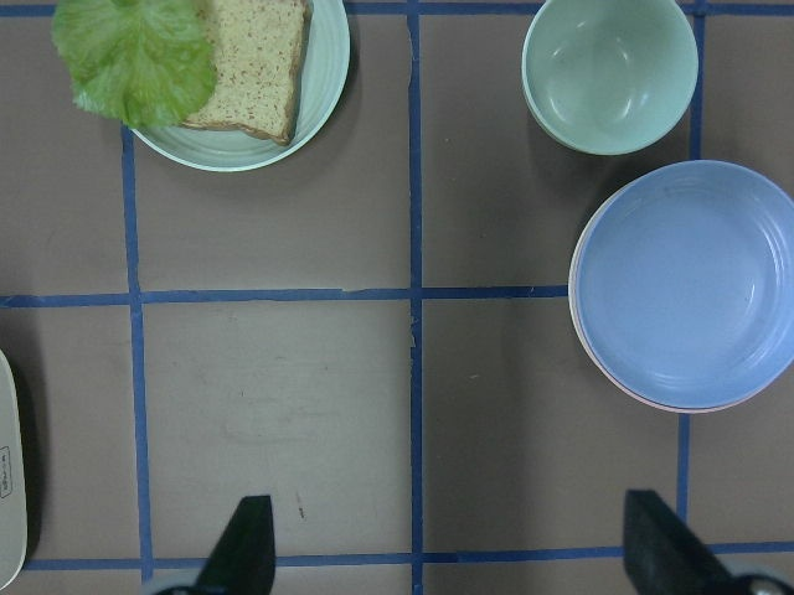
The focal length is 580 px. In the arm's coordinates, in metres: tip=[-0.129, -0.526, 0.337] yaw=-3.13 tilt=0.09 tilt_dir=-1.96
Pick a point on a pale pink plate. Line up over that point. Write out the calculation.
Pale pink plate: at (575, 304)
Where the gripper would land: (404, 352)
Offset right in the image ≈ 0.140 m
Offset up in the image ≈ 0.041 m
Image right, in the arm's axes = (cos(yaw), sin(yaw)) = (cos(-3.13), sin(-3.13)) = (-1.000, -0.012)
Image up, in the arm's axes = (-sin(yaw), cos(yaw)) = (0.012, -1.000)
Move = offset right × image right + offset up × image up = 0.140 × (-1.000, -0.012) + 0.041 × (0.012, -1.000) = (-0.140, -0.043) m
New position = tip + move = (-0.129, -0.526) + (-0.140, -0.043) = (-0.269, -0.569) m
Length of the move = √((-0.140)² + (-0.043)²) = 0.146 m
Lined up to begin with (within 0.02 m)? 0.146 ≥ 0.02, so no
